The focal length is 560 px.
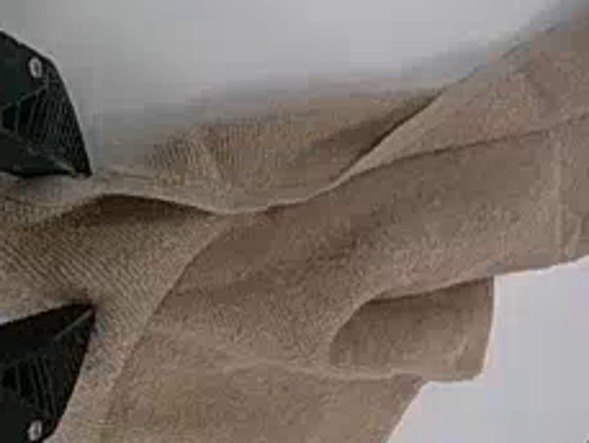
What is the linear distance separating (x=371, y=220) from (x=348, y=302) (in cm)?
4.1

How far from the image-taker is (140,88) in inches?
8.25

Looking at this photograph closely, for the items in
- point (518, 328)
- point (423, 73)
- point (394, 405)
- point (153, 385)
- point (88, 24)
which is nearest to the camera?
point (88, 24)

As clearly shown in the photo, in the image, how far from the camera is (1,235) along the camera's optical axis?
193 millimetres

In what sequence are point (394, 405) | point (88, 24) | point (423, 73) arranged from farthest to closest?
point (394, 405) > point (423, 73) > point (88, 24)

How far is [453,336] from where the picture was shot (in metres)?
0.30

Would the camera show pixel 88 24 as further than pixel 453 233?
No

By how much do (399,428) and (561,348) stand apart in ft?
0.55

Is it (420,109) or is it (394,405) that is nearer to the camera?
(420,109)

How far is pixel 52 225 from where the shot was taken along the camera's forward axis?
0.20 meters

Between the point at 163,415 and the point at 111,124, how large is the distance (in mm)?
132

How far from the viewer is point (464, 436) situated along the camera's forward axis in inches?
16.16

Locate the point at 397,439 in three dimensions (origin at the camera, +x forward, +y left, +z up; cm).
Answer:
(36.7, -6.9, -14.5)

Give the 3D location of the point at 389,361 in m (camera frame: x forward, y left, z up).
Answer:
(0.286, -0.049, -0.073)

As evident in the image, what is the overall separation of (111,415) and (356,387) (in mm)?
138

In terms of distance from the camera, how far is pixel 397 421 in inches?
13.64

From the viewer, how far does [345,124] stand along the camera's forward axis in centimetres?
25.0

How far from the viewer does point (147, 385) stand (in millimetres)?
244

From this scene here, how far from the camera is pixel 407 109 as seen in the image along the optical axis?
0.873 ft

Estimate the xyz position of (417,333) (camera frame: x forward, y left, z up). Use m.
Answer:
(0.294, -0.065, -0.059)

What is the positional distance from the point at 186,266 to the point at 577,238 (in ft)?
0.78

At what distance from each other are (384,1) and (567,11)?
0.13 metres

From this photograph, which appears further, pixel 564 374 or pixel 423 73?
pixel 564 374
